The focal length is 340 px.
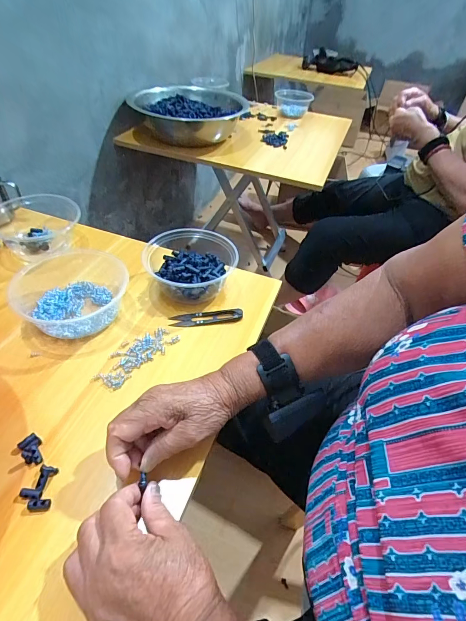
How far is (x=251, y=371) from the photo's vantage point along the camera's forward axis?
34.5 cm

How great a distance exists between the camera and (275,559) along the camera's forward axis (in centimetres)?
72.6

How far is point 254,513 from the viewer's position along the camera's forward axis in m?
0.77

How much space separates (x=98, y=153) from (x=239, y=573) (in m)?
1.03

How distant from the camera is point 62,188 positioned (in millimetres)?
810

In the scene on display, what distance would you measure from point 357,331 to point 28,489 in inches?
13.60

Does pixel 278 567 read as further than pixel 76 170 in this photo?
No

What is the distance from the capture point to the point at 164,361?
439 millimetres

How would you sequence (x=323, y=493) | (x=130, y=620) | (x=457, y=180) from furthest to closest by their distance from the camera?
1. (x=457, y=180)
2. (x=323, y=493)
3. (x=130, y=620)

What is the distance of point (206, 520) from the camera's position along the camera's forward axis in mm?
747

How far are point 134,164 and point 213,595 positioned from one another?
104.9 centimetres

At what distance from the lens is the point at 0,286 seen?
1.671ft

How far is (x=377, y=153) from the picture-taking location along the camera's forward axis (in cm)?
238.8

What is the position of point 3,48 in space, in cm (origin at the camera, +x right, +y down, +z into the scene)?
(-38.4, -44.0, 57.5)

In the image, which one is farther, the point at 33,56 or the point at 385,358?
the point at 33,56

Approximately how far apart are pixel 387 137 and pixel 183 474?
2752 millimetres

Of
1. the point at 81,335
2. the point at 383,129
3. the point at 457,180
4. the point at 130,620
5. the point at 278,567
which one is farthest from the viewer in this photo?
the point at 383,129

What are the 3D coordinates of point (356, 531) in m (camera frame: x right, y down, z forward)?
(0.085, 0.153, 0.237)

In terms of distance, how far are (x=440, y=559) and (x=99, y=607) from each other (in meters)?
0.22

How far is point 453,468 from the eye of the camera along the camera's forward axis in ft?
0.59

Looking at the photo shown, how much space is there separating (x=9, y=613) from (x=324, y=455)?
28.4 cm

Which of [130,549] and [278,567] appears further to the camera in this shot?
[278,567]

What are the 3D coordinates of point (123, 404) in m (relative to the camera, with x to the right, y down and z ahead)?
(-0.125, 0.107, 0.392)
